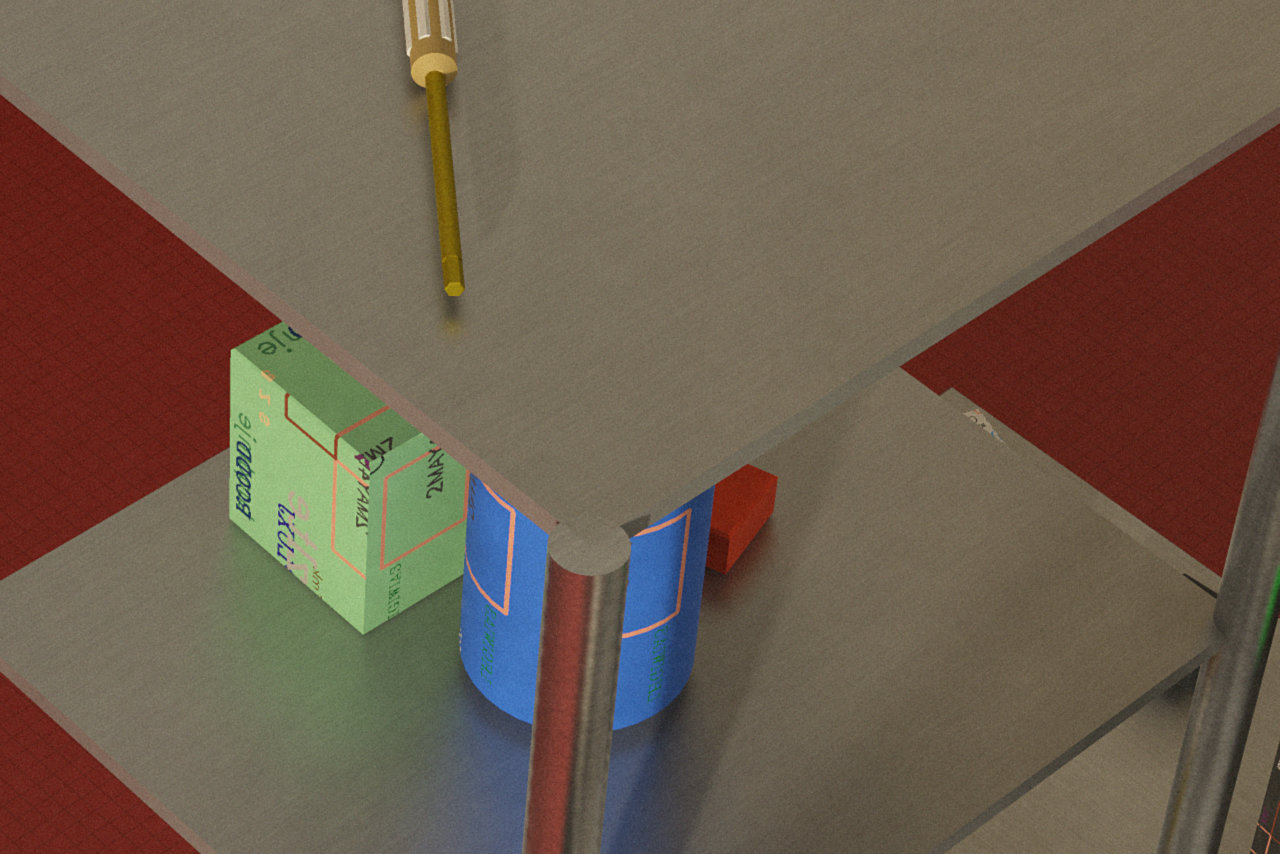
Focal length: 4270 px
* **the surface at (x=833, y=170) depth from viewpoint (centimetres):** 111
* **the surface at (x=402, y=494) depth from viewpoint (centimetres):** 126
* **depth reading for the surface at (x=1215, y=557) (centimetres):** 294
